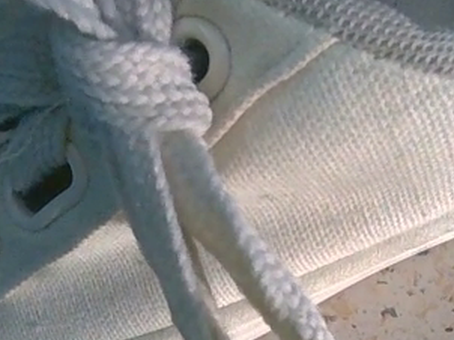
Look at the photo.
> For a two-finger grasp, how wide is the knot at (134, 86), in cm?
1.1 centimetres
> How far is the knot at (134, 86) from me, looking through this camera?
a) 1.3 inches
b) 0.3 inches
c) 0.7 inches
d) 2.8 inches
d
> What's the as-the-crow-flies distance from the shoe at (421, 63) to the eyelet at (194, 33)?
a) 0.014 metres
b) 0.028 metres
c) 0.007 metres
b
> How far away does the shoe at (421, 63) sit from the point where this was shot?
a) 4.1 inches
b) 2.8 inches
b
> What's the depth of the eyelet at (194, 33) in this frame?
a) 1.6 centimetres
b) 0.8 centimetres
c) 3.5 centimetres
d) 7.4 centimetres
d
